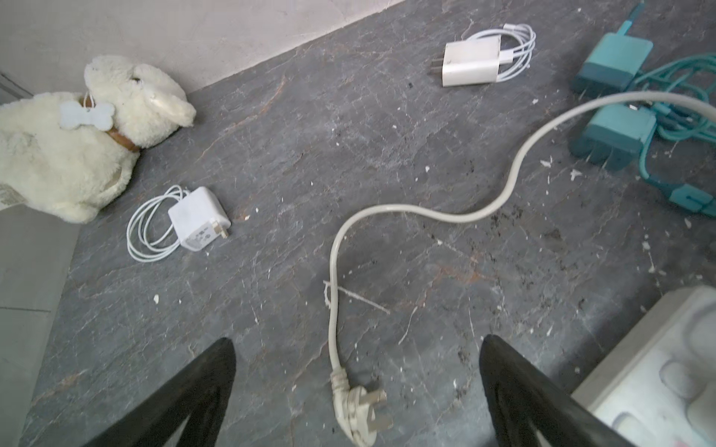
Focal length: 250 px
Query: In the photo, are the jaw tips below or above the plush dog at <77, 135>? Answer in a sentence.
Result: In the photo, the jaw tips are below the plush dog at <77, 135>.
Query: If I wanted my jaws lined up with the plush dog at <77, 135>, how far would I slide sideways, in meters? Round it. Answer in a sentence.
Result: To line the gripper up with the plush dog at <77, 135>, it needs to move 0.34 m to the left.
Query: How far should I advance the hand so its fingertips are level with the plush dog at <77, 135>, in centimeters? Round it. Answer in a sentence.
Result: Projected onto the approach axis, the distance from the fingertips to the plush dog at <77, 135> comes to 26 cm.
